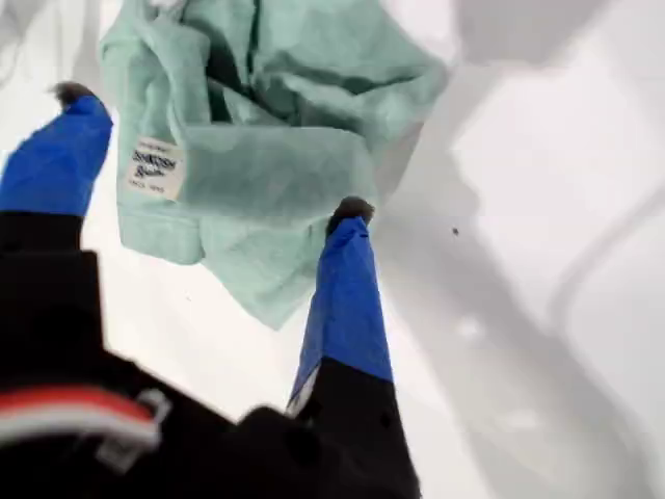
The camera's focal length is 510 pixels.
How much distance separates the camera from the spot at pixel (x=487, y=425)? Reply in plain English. The camera is 262 mm from the spot at pixel (x=487, y=425).
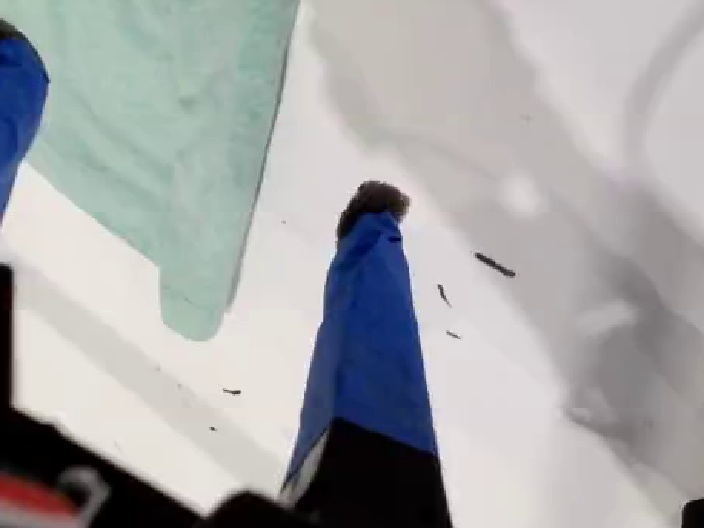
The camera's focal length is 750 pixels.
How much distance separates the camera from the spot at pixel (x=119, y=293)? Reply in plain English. The camera is 370 mm from the spot at pixel (x=119, y=293).
